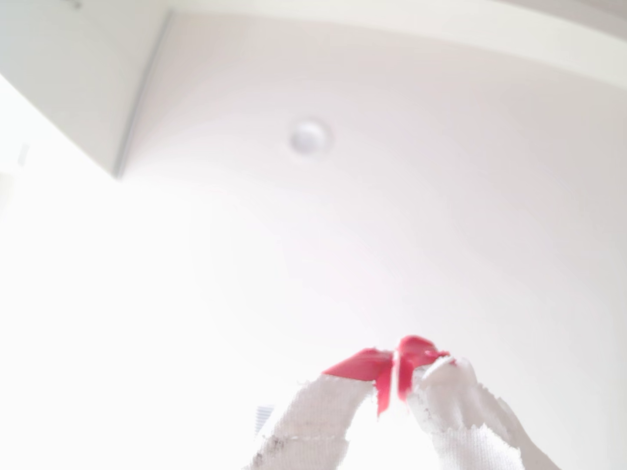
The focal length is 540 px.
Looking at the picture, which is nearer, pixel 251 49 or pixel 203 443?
pixel 203 443

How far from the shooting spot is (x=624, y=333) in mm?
653

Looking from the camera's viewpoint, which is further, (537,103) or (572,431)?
(537,103)

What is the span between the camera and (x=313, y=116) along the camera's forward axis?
0.725 m

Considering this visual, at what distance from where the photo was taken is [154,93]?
744mm

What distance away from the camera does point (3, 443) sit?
0.681 metres

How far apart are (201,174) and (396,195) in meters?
0.266

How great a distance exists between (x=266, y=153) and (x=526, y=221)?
1.200 ft

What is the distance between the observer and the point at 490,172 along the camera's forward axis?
27.59 inches

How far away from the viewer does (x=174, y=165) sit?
725 mm

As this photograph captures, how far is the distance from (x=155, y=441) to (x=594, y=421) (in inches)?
24.53

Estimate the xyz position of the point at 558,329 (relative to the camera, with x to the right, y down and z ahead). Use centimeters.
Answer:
(33.2, 12.9, 66.1)

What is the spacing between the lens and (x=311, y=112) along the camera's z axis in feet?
2.384

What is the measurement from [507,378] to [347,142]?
0.384 meters

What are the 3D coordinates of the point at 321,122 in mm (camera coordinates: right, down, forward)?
(9, -154, 723)

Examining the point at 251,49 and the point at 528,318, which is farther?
the point at 251,49

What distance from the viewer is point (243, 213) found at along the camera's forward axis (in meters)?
0.709

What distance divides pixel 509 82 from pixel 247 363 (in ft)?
1.790

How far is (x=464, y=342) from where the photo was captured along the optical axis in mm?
666

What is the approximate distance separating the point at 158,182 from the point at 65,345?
0.919ft

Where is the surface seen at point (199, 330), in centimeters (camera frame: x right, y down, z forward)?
(-15.2, 12.5, 68.8)
